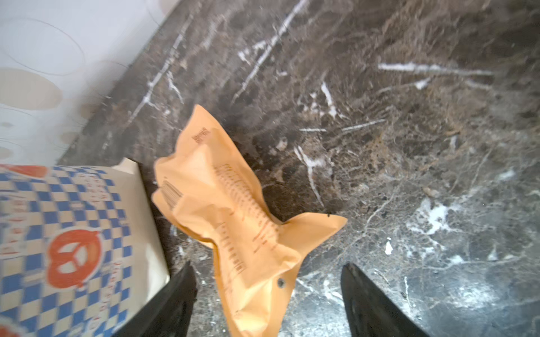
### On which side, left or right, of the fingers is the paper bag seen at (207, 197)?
left

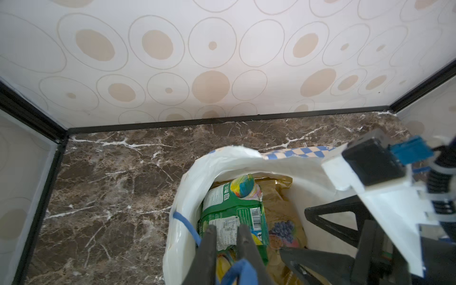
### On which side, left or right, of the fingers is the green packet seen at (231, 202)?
right

